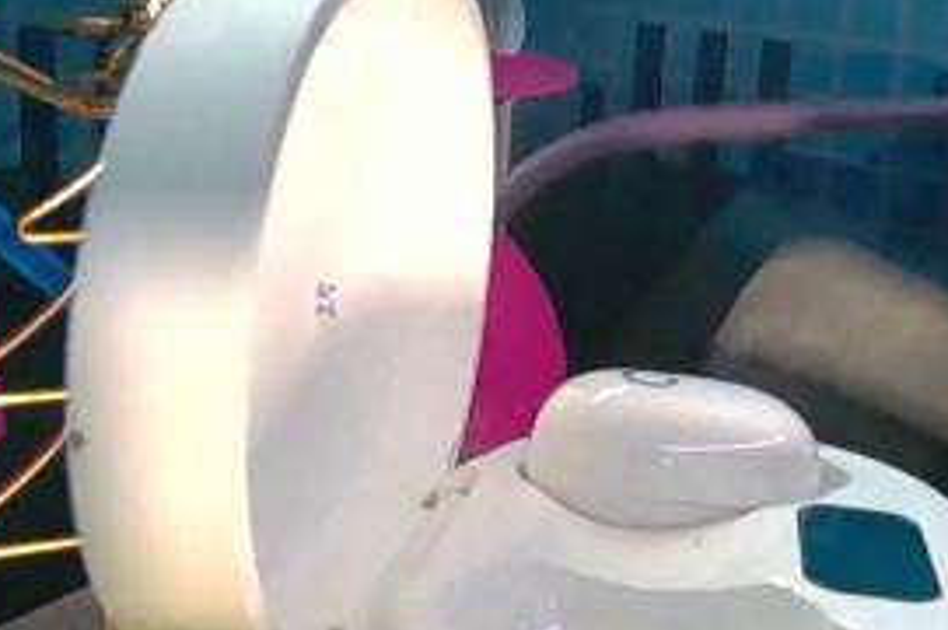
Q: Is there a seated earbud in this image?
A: yes
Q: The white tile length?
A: no white tile in view
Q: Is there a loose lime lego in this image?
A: no
